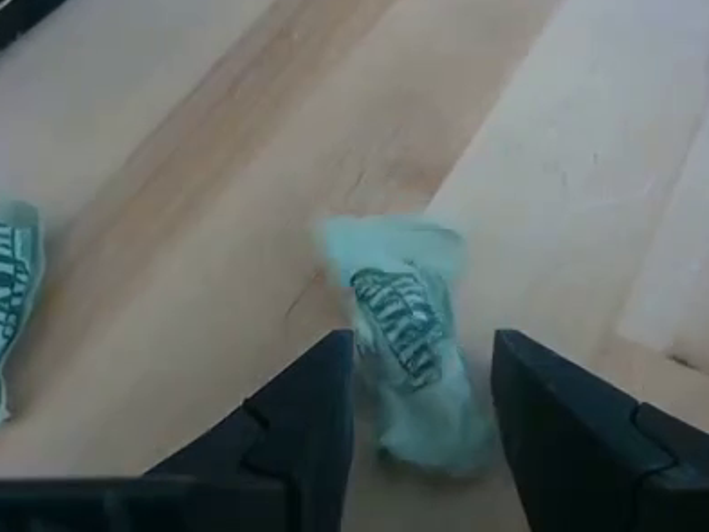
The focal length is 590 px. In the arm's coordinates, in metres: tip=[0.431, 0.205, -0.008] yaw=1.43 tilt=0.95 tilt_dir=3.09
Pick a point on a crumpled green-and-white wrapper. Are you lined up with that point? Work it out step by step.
Crumpled green-and-white wrapper: pixel (412, 347)
Going straight down, the gripper lands at: (437, 362)
Gap right in the picture ~ -0.004 m
Gap up in the picture ~ 0.001 m
Picture right, in the arm's axes = (cos(yaw), sin(yaw)) = (cos(1.43), sin(1.43)) = (0.140, 0.990)
Picture up, in the arm's axes = (-sin(yaw), cos(yaw)) = (-0.990, 0.140)
Move = gap right * picture right + gap up * picture up = -0.004 * (0.140, 0.990) + 0.001 * (-0.990, 0.140) = (-0.002, -0.004) m
Target = tip + move = (0.431, 0.205) + (-0.002, -0.004) = (0.429, 0.201) m
Length of the move = sqrt((-0.002)**2 + (-0.004)**2) = 0.004 m
Lined up (within 0.02 m)? 0.004 < 0.02, so yes
